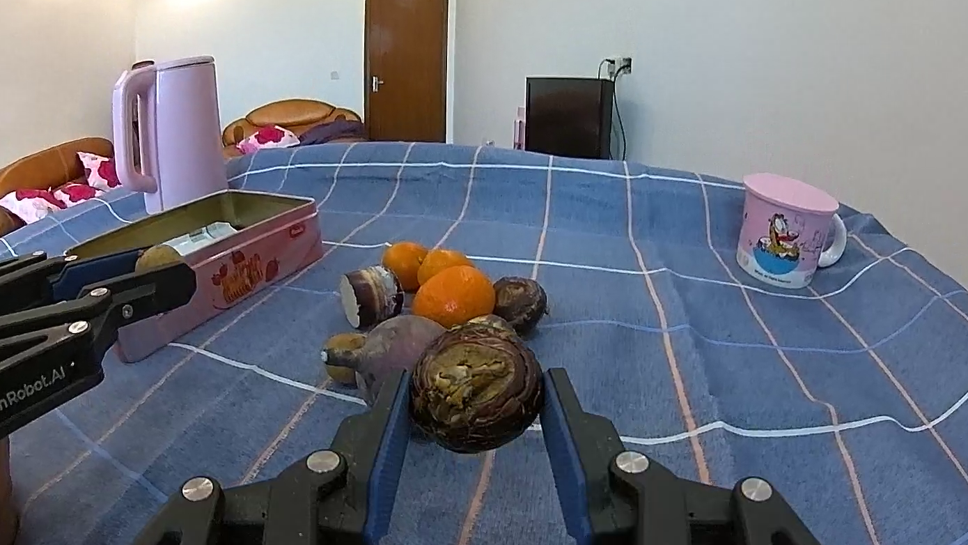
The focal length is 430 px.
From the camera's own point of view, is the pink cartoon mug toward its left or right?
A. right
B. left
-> A
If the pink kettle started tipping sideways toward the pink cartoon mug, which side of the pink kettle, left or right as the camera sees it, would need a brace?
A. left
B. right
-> B
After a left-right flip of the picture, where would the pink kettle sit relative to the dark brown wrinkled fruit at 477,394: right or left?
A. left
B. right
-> B
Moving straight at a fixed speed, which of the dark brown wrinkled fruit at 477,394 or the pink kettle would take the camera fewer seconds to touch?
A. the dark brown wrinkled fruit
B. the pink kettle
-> A
